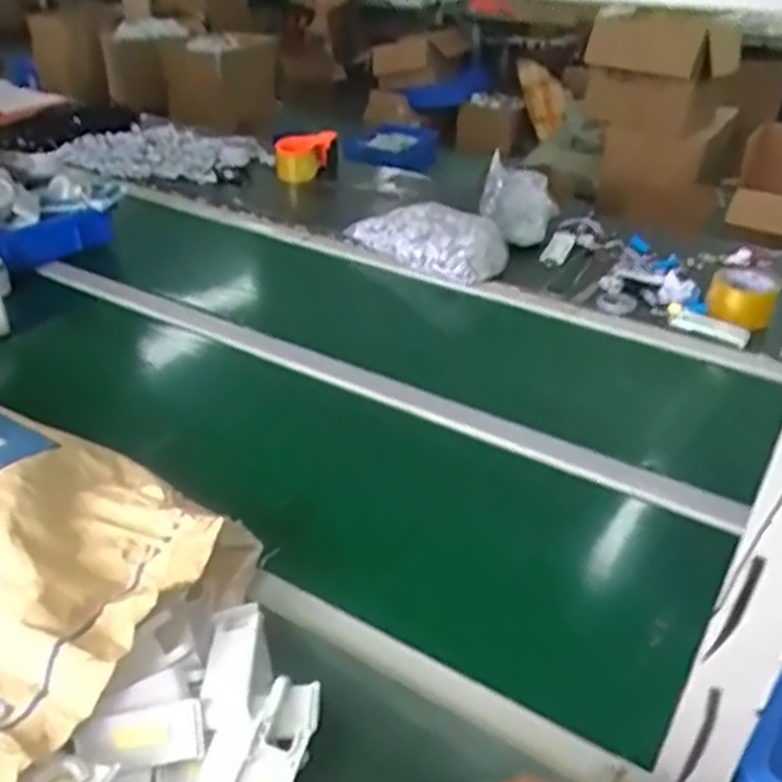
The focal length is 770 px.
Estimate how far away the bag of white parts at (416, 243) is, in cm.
137.0
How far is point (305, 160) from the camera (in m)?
1.72
